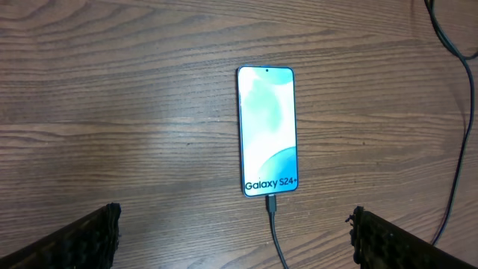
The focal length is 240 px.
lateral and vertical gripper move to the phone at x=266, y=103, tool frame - 33 mm right, 24 mm down.
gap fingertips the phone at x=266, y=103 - 216 mm.
